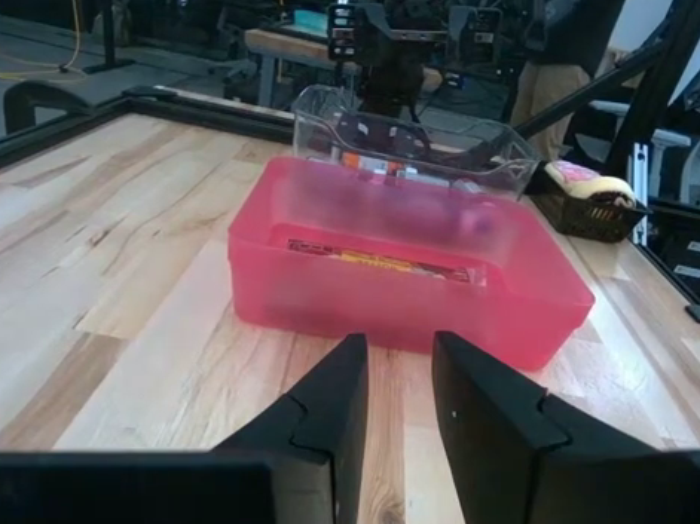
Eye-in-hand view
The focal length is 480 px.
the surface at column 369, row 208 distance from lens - 0.482 meters.
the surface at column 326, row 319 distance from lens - 0.339 meters.
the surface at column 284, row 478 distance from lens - 0.035 meters.
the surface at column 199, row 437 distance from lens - 0.258 meters.
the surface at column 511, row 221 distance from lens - 0.470 meters.
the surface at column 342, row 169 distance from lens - 0.464 meters.
